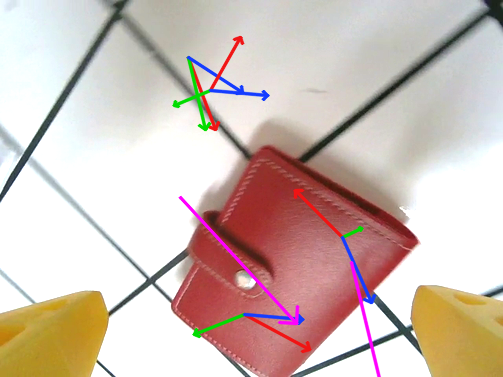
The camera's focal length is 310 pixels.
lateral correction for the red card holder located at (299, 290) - Right.
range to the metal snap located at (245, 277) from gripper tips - 4.6 cm.
